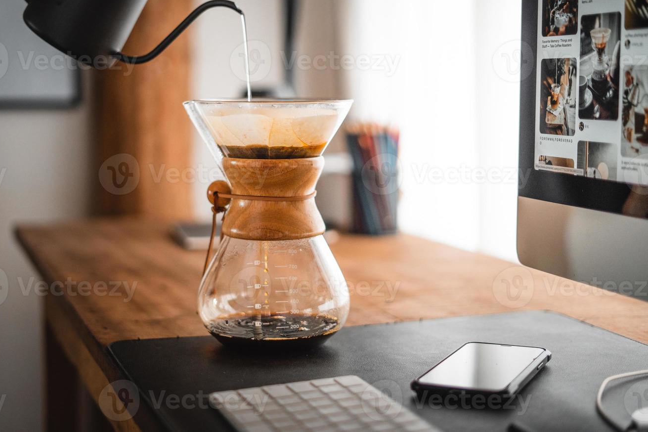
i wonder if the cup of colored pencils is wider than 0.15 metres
No
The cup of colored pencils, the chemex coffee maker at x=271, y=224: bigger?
The chemex coffee maker
